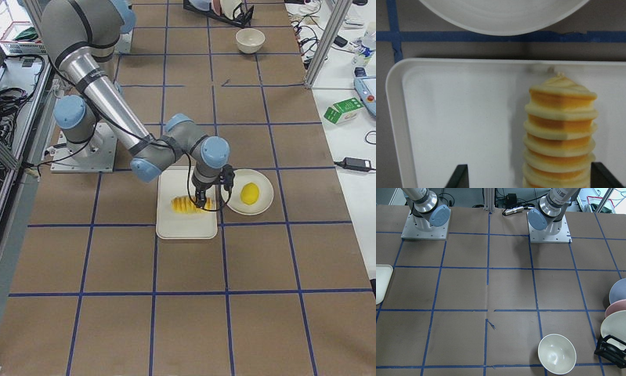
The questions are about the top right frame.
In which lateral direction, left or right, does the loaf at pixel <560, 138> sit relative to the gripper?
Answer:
right
